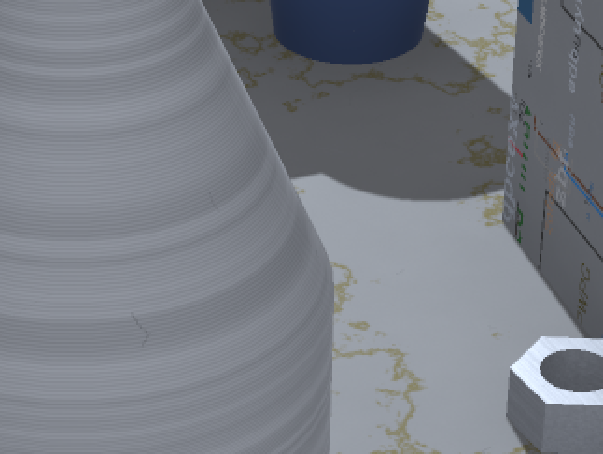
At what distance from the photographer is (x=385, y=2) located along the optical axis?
80.4 centimetres

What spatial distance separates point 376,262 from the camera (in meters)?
0.704

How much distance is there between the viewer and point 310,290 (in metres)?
0.340

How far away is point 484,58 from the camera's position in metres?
0.823

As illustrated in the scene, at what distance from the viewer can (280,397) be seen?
334 millimetres

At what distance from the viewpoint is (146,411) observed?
0.320 m

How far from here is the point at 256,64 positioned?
817 millimetres

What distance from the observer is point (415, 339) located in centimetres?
66.9

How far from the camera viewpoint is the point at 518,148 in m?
0.703
